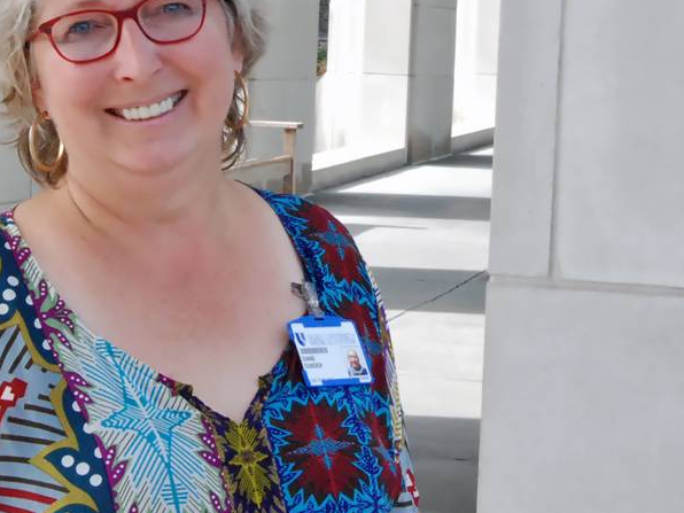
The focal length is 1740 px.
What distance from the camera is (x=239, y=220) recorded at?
103 inches

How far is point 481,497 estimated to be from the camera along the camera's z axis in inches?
87.6

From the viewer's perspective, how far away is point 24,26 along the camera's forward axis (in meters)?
2.44

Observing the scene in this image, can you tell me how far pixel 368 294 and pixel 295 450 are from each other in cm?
34

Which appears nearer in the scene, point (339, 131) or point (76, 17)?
point (76, 17)

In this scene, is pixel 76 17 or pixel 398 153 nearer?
pixel 76 17

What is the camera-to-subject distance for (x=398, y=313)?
10.7 meters

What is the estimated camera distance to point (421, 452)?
7.32 metres

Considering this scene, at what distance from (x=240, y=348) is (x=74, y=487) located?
0.34 m

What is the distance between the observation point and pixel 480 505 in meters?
2.24

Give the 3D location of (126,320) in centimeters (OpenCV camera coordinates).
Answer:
(-29, 9, 238)

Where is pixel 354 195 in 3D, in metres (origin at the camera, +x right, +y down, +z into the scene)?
(0.12, -0.60, 17.22)

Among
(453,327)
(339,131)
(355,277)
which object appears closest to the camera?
(355,277)

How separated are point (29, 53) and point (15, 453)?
599mm

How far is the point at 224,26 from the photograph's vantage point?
8.30ft

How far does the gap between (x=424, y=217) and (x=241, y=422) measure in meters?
13.4

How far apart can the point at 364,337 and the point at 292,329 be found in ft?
0.44

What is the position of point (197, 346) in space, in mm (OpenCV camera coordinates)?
(-197, 123, 2406)

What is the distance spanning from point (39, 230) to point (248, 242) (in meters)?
0.33

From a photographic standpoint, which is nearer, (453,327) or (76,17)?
(76,17)

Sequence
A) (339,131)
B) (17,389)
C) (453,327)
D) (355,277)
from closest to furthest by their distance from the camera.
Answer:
(17,389) < (355,277) < (453,327) < (339,131)

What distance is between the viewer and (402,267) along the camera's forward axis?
41.5ft

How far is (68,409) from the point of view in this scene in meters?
2.24
